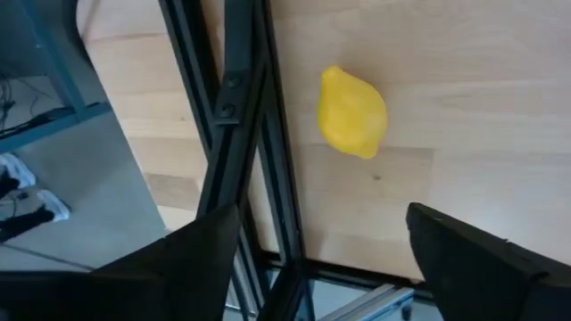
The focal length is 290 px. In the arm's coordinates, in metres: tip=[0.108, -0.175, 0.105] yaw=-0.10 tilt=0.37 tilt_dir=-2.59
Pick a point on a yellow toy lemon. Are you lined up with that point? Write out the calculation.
Yellow toy lemon: at (352, 113)
Where the gripper would land: (344, 124)
Offset right in the image ≈ 0.004 m
Offset up in the image ≈ 0.006 m
Image right, in the arm's axes = (cos(yaw), sin(yaw)) = (cos(-0.10), sin(-0.10)) = (0.995, -0.100)
Image up, in the arm's axes = (-sin(yaw), cos(yaw)) = (0.100, 0.995)
Move = offset right × image right + offset up × image up = 0.004 × (0.995, -0.100) + 0.006 × (0.100, 0.995) = (0.005, 0.006) m
New position = tip + move = (0.108, -0.175) + (0.005, 0.006) = (0.113, -0.169) m
Distance to move = √(0.005² + 0.006²) = 0.008 m
Lined up (within 0.02 m)? 0.008 < 0.02, so yes
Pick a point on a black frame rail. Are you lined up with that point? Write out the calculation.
Black frame rail: at (242, 107)
Where the gripper would land: (344, 124)
Offset right in the image ≈ -0.058 m
Offset up in the image ≈ 0.012 m
Image right, in the arm's axes = (cos(yaw), sin(yaw)) = (cos(-0.10), sin(-0.10)) = (0.995, -0.100)
Image up, in the arm's axes = (-sin(yaw), cos(yaw)) = (0.100, 0.995)
Move = offset right × image right + offset up × image up = -0.058 × (0.995, -0.100) + 0.012 × (0.100, 0.995) = (-0.057, 0.018) m
New position = tip + move = (0.108, -0.175) + (-0.057, 0.018) = (0.051, -0.157) m
Distance to move = √((-0.057)² + 0.018²) = 0.060 m
Lined up (within 0.02 m)? 0.060 ≥ 0.02, so no
